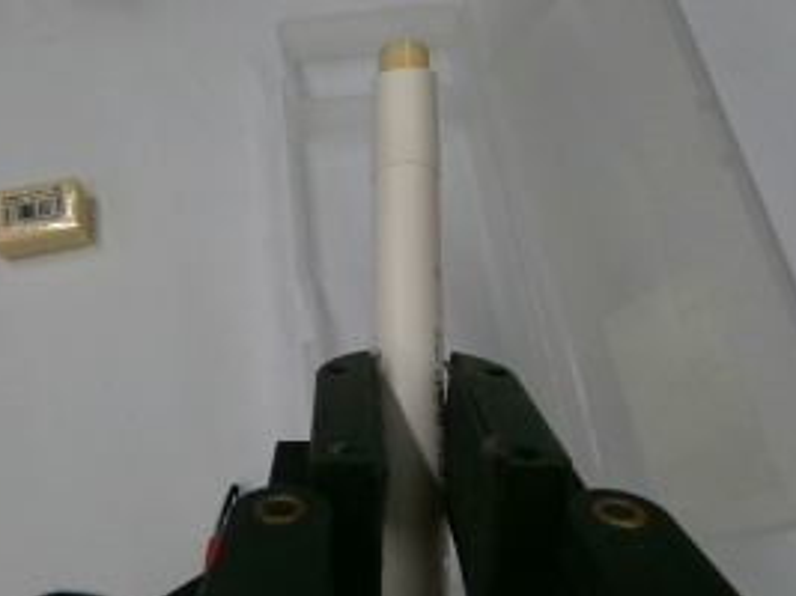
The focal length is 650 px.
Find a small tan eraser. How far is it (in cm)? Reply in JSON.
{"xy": [40, 216], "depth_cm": 22.9}
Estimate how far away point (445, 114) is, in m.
0.255
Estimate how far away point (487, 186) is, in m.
0.242
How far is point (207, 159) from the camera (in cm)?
25.2
